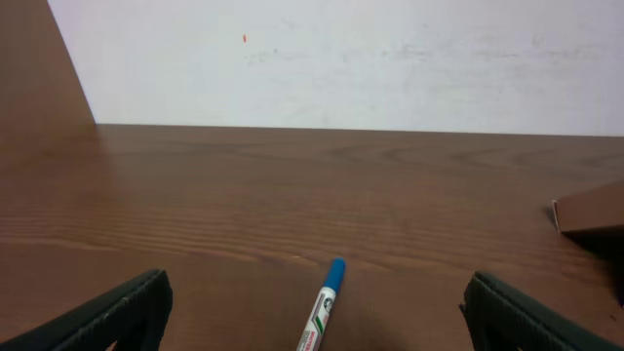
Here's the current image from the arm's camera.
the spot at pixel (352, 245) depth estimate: 348 millimetres
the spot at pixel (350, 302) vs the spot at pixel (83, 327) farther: The spot at pixel (350, 302)
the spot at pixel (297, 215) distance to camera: 395 millimetres
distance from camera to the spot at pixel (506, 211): 391 millimetres
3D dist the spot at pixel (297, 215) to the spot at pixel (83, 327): 333 millimetres
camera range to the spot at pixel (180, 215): 400 millimetres
